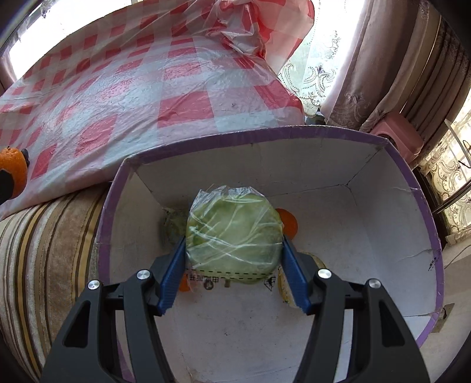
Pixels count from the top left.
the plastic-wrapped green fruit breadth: 6 centimeters
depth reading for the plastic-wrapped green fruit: 10 centimeters
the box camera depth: 15 centimeters
